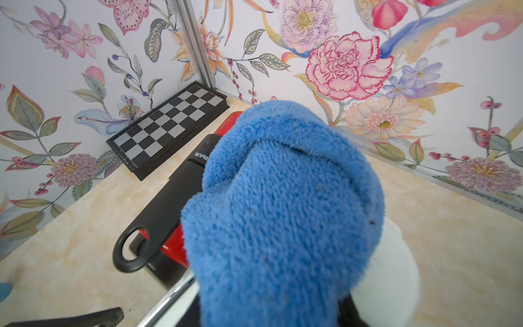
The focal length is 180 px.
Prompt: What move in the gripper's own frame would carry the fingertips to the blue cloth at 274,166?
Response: right by 0.6 cm / up by 5.5 cm / back by 0.4 cm

